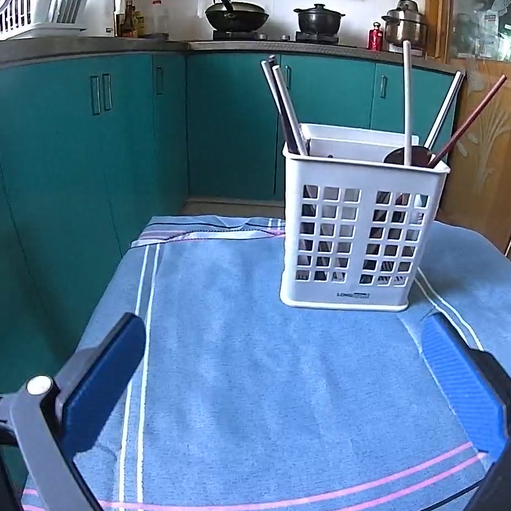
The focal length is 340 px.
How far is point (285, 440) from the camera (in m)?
0.205
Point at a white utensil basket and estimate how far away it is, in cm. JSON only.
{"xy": [362, 234], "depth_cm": 29.9}
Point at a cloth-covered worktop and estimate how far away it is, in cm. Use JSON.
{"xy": [255, 391], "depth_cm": 24.5}
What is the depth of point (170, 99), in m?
1.241
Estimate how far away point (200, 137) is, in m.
1.524
